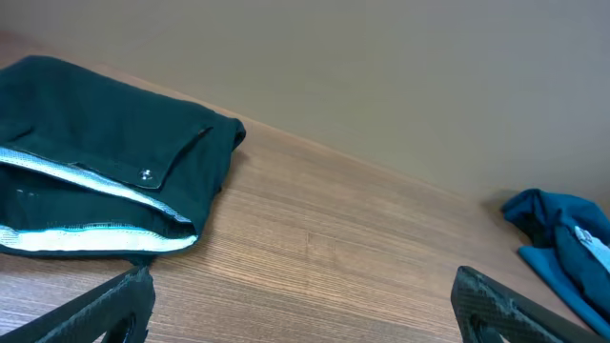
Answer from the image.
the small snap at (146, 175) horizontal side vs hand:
Left
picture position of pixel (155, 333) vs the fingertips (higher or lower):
Lower
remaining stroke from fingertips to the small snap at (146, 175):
19cm
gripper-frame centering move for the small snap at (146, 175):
15cm left, then 6cm down
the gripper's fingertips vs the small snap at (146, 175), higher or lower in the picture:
Lower
